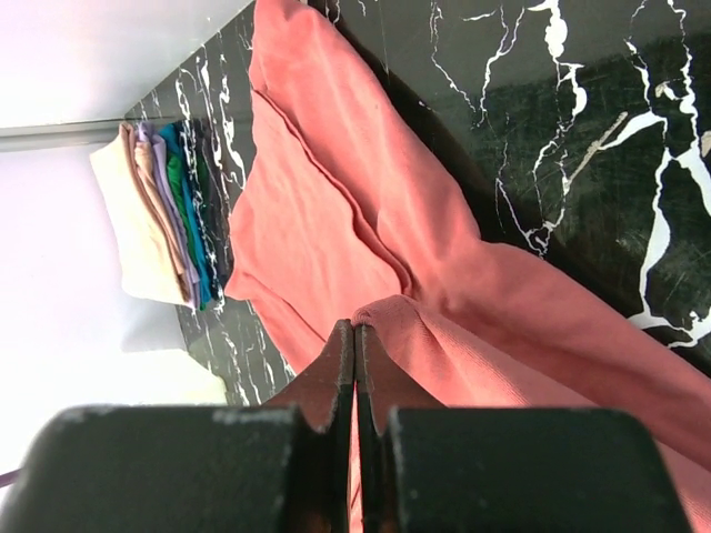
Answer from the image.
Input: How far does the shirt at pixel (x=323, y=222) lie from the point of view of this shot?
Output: It's roughly 291 millimeters from the lens.
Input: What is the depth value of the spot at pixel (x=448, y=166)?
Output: About 222 millimeters.
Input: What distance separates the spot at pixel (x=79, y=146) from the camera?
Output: 679 millimeters from the camera.
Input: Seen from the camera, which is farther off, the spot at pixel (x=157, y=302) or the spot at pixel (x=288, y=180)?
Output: The spot at pixel (x=157, y=302) lies farther out.
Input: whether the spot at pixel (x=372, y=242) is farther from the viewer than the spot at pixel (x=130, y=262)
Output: No.
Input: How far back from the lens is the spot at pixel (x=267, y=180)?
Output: 341 millimeters, roughly.
